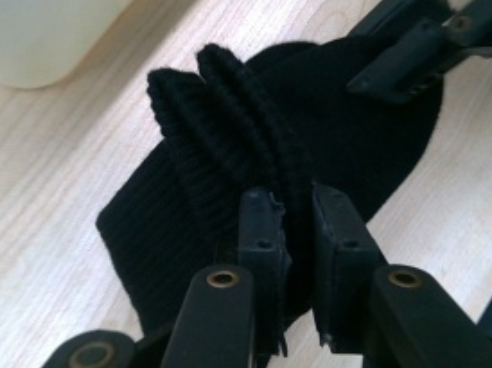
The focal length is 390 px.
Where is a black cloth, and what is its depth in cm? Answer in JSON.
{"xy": [266, 126], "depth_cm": 11.3}
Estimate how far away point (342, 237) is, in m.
0.079
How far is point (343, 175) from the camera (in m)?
0.148
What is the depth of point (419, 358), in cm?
5.3
